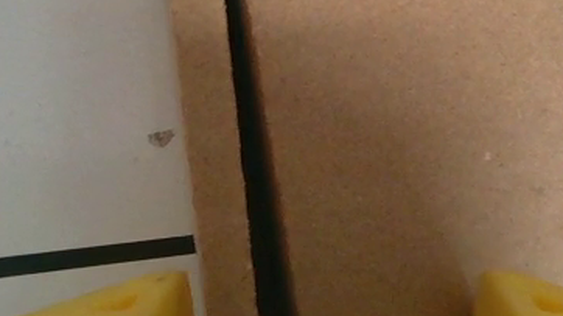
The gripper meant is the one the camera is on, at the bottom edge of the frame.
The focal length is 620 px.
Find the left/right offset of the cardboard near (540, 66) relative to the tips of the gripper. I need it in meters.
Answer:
0.035 m right to line up with the cardboard near (540, 66).
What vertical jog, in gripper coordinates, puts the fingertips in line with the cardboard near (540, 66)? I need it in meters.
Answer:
In the gripper frame, the vertical correction needed to align with the cardboard near (540, 66) is 0.028 m up.
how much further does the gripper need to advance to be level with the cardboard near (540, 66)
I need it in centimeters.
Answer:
Still 2.5 cm.
